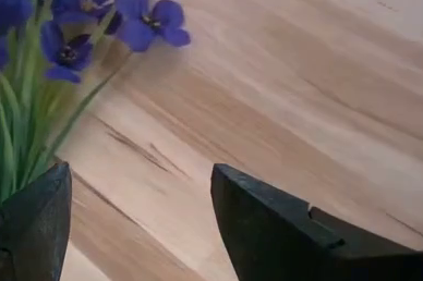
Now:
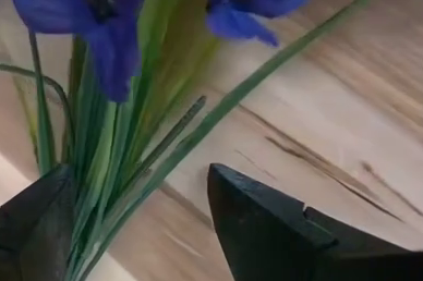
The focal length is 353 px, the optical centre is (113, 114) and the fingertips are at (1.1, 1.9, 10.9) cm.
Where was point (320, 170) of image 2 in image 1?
[133, 149]
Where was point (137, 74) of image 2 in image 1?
[27, 102]
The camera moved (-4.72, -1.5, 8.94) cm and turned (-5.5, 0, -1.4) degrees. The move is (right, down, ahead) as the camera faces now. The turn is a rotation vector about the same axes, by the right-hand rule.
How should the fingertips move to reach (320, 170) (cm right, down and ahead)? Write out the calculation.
In image 1: (133, 149)
Lens distortion: small
Corrected for the turn = (133, 149) rotated by (5.5, 0, 1.4) degrees = (132, 115)
Parallax in x = 132 − 320 = -188 px
Pixels from centre = 132 − 113 = 19 px
Depth = (focal length × move right − pixels from centre × move ahead) ÷ parallax = (353 × (-4.72) − 19 × 8.94) ÷ (-188) = (-1666.16 − 169.86) ÷ (-188) = -1836.02 ÷ (-188) = 9.8 cm
Right of the camera = (x − centre x) × depth ÷ focal length = (320 − 113) × 9.8 ÷ 353 = 5.7 cm
Down from the camera = (y − centre y) × depth ÷ focal length = (170 − 114) × 9.8 ÷ 353 = 1.6 cm
From the fingertips = (right, down, depth) − fingertips = (5.7, 1.6, 9.8) − (1.1, 1.9, 10.9) = (4.6, -0.3, -1.1) cm
Would closing now pinch that exact spot? maybe
